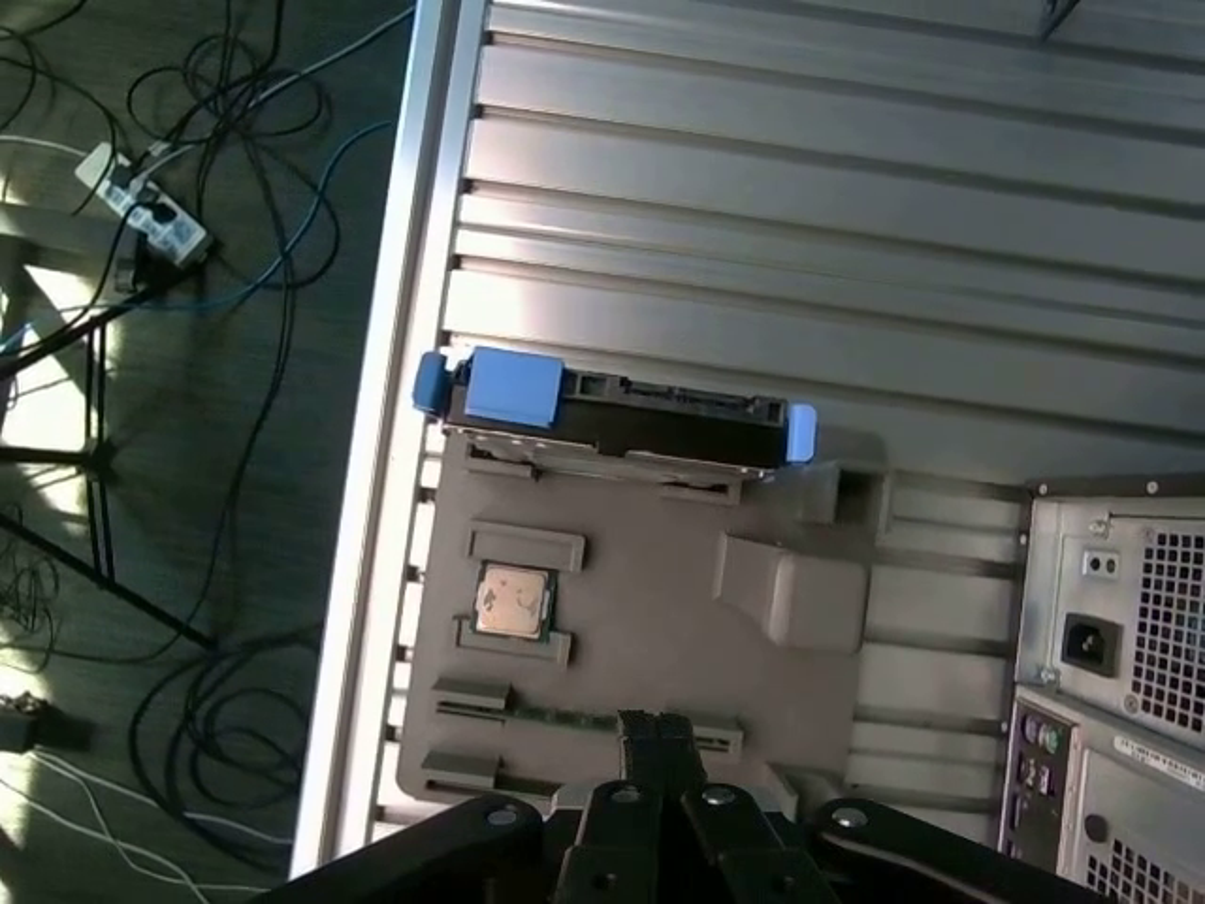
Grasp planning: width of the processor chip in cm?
Measured across, the processor chip comes to 3.6 cm.
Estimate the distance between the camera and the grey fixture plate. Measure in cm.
The distance between the lens and the grey fixture plate is 36.7 cm.
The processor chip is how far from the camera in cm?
From the lens, the processor chip is about 35.7 cm away.
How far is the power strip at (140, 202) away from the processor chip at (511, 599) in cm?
The processor chip lies at a distance from the power strip of about 117.0 cm.
